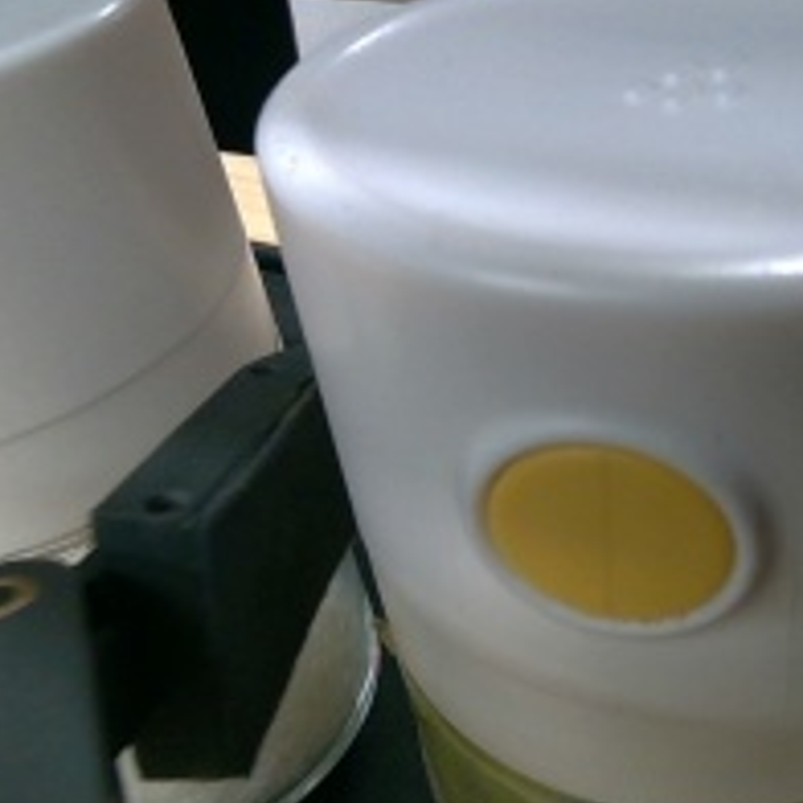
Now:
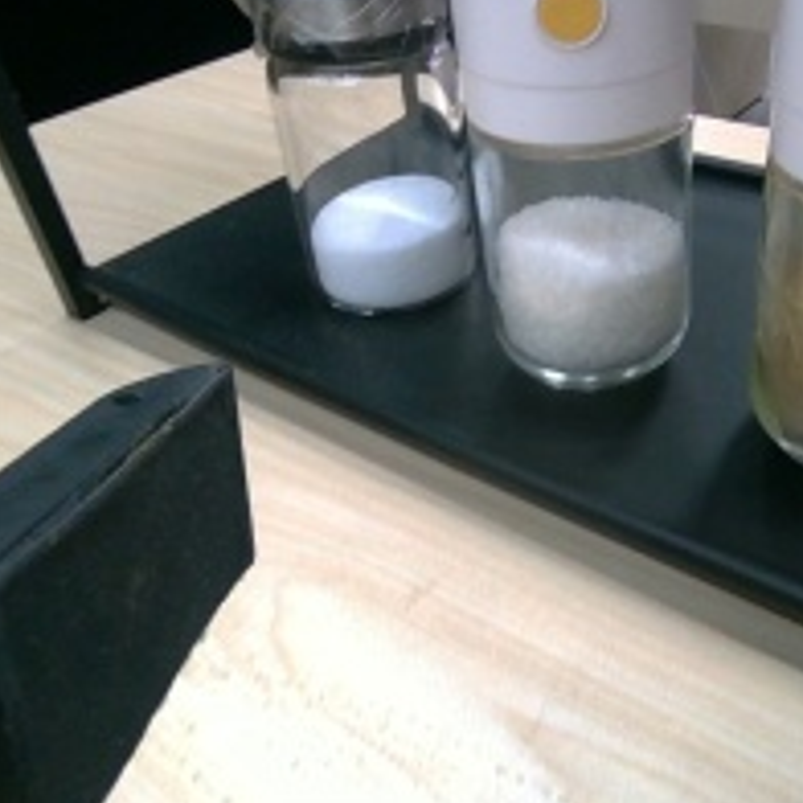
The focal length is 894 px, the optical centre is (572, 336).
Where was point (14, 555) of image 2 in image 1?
on the gripper
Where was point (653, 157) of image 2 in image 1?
hidden
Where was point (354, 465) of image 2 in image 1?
out of view
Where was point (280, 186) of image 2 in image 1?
out of view
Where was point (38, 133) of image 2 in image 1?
out of view
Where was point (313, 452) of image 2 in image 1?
out of view
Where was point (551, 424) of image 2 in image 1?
out of view
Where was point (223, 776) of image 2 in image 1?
out of view
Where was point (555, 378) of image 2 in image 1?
out of view
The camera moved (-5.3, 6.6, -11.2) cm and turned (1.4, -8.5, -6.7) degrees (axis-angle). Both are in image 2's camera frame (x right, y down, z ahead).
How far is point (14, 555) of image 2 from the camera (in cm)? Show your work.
Same point in image 1: it moves with the camera, so can't triangulate
Estimated depth ≈ 5.2 cm
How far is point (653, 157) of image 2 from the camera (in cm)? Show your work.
Same point in image 1: hidden, so can't triangulate
Estimated depth ≈ 22.2 cm
